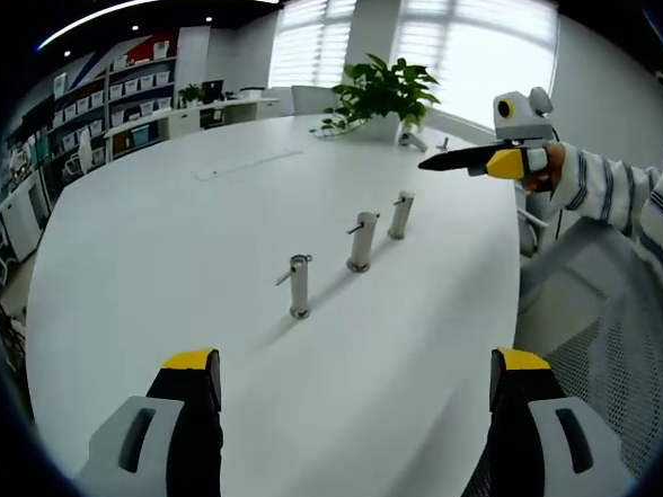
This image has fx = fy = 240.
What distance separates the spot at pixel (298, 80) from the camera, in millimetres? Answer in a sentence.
The distance between the lens and the spot at pixel (298, 80) is 3081 mm.
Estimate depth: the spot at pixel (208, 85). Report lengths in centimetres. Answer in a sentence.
The distance between the lens and the spot at pixel (208, 85) is 258.4 cm.
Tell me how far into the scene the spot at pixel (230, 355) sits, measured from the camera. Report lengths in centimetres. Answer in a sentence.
In camera coordinates, the spot at pixel (230, 355) has a depth of 17.0 cm.
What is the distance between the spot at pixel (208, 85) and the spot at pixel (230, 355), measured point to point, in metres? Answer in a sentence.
The estimated distance from the spot at pixel (230, 355) to the spot at pixel (208, 85) is 3.898 m.
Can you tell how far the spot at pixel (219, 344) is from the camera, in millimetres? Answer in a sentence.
The spot at pixel (219, 344) appears at a camera distance of 177 mm.
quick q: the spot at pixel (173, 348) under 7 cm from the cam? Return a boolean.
false
